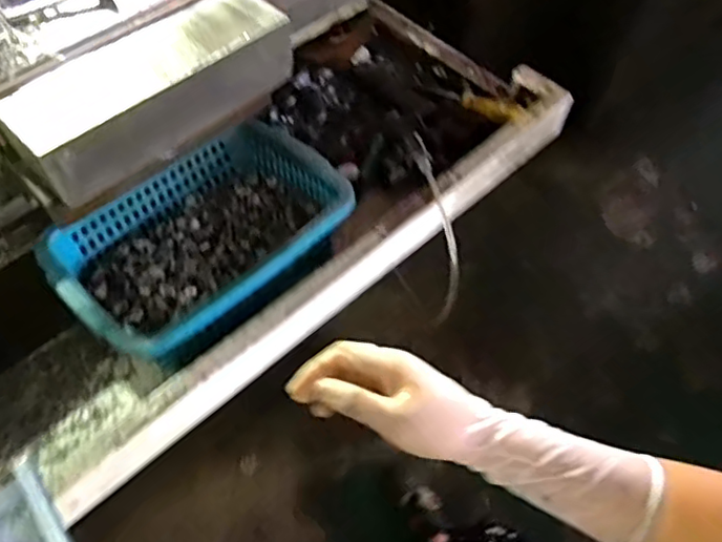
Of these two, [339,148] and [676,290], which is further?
[676,290]

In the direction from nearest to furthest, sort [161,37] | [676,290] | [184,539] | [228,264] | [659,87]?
[161,37] → [228,264] → [184,539] → [676,290] → [659,87]

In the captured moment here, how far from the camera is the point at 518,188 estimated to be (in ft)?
6.022

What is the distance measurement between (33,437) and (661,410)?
4.846 feet

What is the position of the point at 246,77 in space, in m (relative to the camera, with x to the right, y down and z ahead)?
(-0.122, -0.206, 0.690)

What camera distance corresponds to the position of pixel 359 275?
0.775 metres

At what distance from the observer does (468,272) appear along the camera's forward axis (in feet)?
5.703

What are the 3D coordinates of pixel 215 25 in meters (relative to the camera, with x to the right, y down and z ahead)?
(-0.147, -0.248, 0.656)

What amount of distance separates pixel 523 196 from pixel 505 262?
0.666ft

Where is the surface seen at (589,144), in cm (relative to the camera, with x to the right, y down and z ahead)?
(82.9, -45.9, 235.5)

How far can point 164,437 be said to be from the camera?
663 millimetres

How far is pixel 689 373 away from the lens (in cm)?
167.9

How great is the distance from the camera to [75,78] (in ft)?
1.981

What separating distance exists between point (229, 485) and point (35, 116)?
986 mm

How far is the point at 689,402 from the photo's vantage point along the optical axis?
1660 mm

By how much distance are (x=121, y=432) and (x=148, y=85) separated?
0.345 m

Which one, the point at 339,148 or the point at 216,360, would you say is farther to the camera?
the point at 339,148

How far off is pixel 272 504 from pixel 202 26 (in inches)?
40.28

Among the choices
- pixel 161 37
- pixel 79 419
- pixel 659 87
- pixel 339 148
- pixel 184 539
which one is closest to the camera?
pixel 161 37

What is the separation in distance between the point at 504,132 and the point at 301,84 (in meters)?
0.363

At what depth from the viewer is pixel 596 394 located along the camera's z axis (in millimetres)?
1682

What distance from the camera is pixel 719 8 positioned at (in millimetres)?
1715

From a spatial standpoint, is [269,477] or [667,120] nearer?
[269,477]
